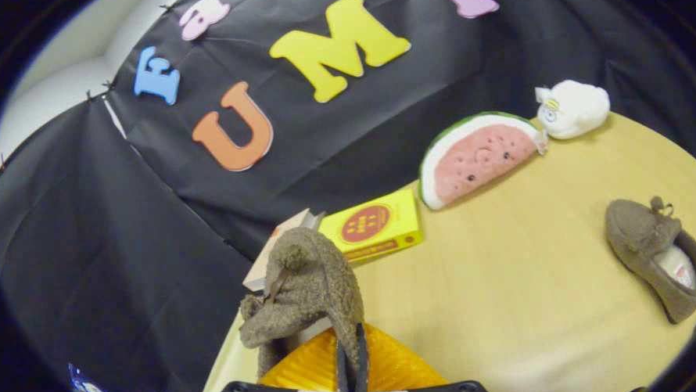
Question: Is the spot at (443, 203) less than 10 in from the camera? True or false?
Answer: false

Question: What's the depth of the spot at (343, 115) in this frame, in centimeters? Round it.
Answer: The spot at (343, 115) sits about 76 cm away.

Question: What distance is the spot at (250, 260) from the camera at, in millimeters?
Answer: Its depth is about 1128 mm.

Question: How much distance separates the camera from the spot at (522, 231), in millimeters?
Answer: Somewhere near 349 mm.

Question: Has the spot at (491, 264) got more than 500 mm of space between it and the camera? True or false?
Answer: false

